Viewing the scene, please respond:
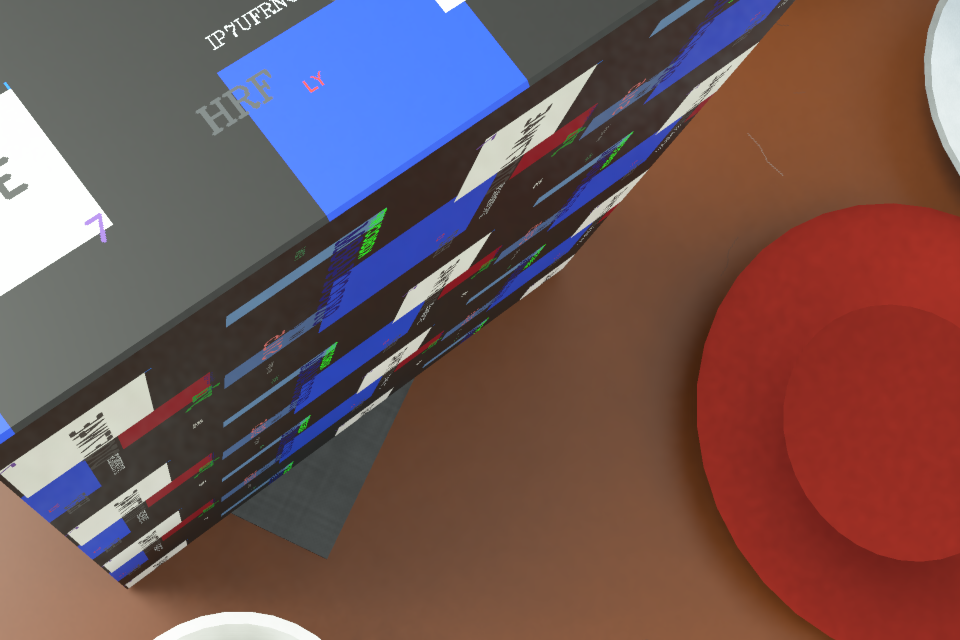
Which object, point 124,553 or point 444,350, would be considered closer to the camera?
point 124,553

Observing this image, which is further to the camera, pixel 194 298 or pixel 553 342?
pixel 553 342

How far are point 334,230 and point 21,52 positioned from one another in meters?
0.05

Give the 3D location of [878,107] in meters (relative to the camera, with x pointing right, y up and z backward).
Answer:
(0.163, 0.087, -0.538)

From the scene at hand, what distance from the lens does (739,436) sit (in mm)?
478

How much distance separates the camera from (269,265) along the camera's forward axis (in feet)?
0.58

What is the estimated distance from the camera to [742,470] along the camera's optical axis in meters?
0.47

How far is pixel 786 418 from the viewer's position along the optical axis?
0.49 metres

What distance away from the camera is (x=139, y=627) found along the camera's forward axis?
43.4 centimetres

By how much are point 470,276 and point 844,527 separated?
8.85 inches

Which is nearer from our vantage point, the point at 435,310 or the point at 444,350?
the point at 435,310

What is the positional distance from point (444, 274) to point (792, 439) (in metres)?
0.24

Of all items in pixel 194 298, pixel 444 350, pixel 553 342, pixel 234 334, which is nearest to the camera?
pixel 194 298

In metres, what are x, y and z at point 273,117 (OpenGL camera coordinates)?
(-0.028, 0.028, -0.180)

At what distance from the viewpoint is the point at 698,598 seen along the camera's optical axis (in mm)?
472

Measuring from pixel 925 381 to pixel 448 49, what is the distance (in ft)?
1.21

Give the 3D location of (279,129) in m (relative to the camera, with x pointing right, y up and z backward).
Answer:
(-0.027, 0.026, -0.180)

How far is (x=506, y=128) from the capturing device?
8.01 inches

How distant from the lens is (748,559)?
46.4 centimetres

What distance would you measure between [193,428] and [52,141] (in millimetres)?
87

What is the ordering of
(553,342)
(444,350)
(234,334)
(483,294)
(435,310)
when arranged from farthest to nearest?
(553,342), (444,350), (483,294), (435,310), (234,334)

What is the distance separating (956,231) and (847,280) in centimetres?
5.0

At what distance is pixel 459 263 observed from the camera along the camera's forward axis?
0.30 m
